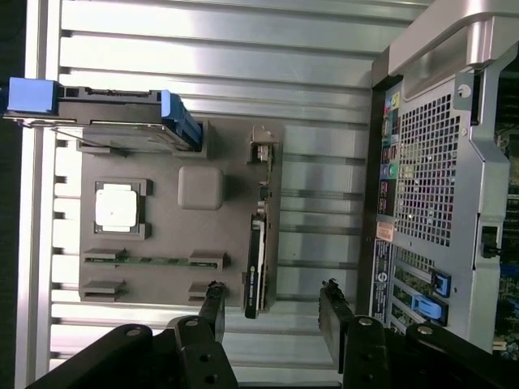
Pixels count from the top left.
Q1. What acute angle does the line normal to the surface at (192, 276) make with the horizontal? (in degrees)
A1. about 87°

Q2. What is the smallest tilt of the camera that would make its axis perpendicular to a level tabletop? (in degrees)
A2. about 2°

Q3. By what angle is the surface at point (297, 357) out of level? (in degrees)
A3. about 0°

